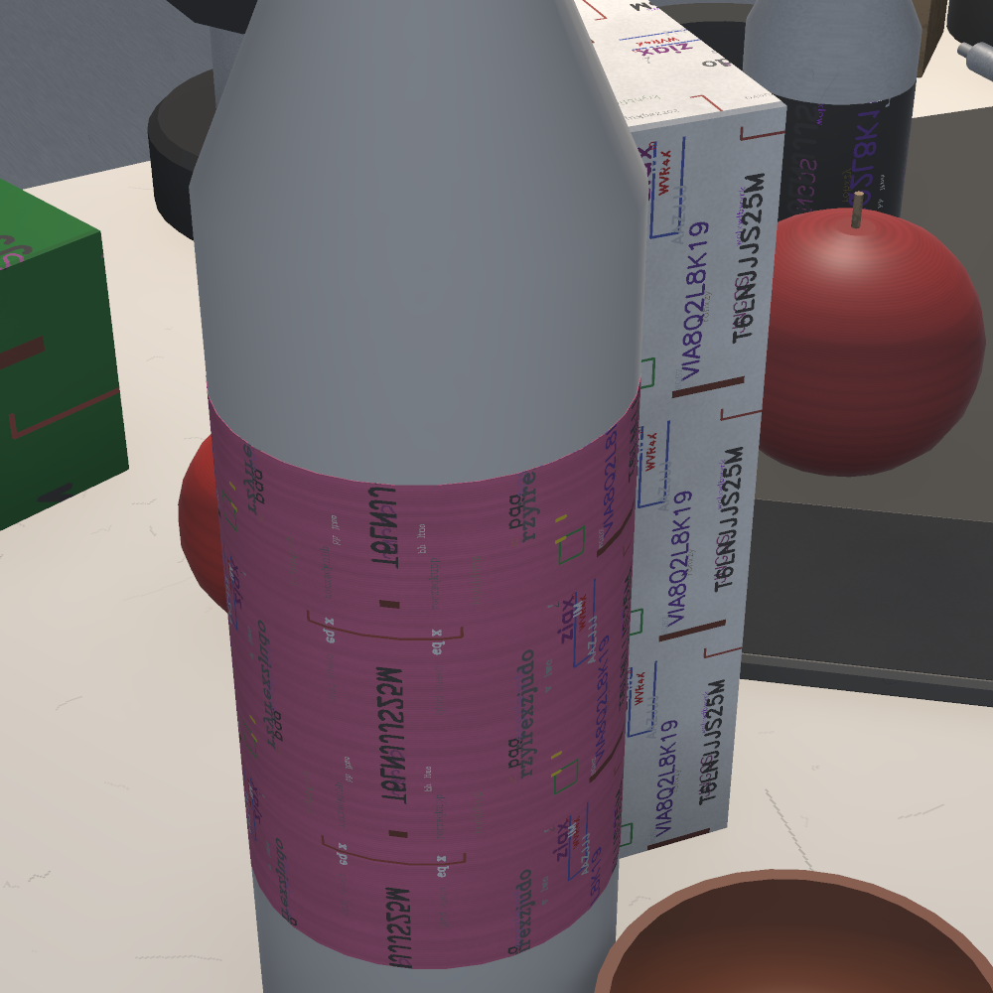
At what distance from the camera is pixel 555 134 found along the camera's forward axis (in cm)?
31.1

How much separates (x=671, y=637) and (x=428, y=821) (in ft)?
0.299

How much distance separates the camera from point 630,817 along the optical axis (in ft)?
1.517

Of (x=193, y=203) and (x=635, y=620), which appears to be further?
(x=635, y=620)

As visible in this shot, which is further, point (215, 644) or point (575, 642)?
point (215, 644)

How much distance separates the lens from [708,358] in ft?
1.318

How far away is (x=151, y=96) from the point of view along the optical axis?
2940 mm

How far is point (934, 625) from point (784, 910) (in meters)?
0.119

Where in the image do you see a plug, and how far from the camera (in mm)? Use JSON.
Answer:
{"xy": [978, 59], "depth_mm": 846}

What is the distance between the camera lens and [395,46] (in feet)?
0.986

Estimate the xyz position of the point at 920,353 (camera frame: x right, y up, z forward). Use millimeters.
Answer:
(115, 39, 554)

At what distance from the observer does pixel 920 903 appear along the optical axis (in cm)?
45.8

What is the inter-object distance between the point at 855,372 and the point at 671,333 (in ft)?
0.557

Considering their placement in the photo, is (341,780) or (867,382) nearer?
(341,780)

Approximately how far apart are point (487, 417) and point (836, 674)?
0.710 feet

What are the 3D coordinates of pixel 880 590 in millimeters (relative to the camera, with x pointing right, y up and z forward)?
(101, -25, 538)

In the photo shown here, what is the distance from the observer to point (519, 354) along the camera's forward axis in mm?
318

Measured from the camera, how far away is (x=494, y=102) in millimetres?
305
